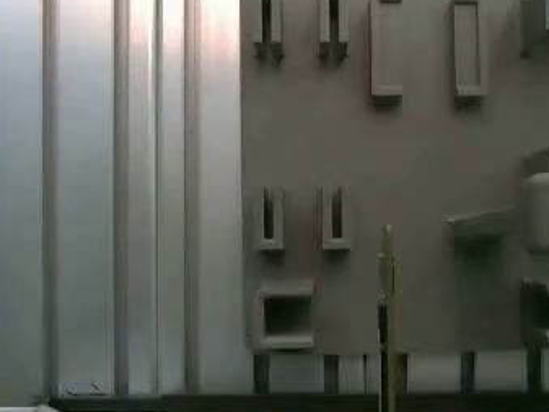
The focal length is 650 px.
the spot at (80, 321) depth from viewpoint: 37.3 cm
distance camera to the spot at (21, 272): 37.8 cm
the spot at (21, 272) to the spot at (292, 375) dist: 16.3 cm
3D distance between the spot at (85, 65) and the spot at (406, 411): 26.6 cm
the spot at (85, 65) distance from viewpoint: 38.7 cm
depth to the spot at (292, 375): 36.4 cm
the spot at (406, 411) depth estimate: 34.4 cm
